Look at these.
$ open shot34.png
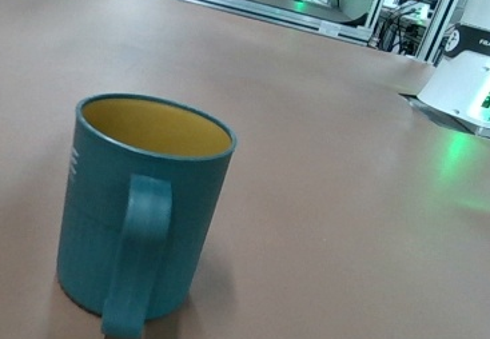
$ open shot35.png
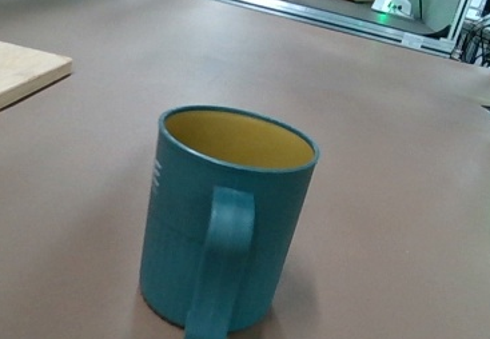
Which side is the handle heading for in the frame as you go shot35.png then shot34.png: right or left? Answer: left
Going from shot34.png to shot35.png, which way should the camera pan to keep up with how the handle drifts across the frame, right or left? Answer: right
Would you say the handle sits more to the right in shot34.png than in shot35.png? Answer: no
